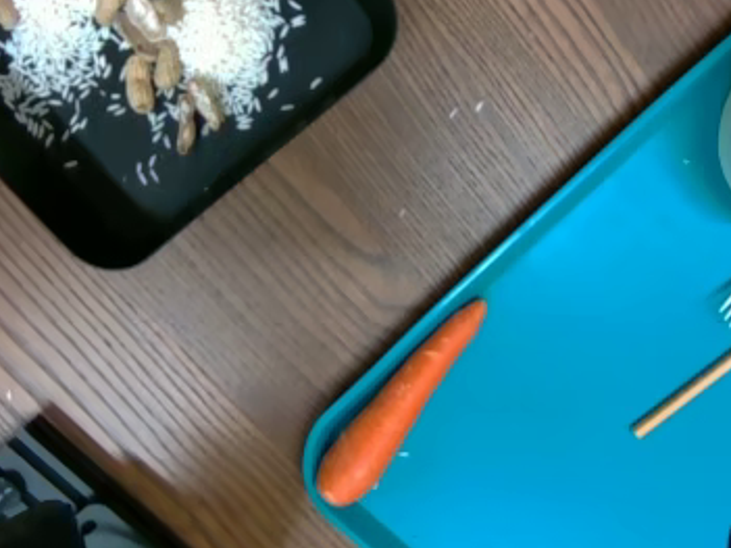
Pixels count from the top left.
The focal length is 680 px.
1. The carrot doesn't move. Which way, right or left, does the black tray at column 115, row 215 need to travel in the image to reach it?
right
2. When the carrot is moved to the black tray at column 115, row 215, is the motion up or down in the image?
up
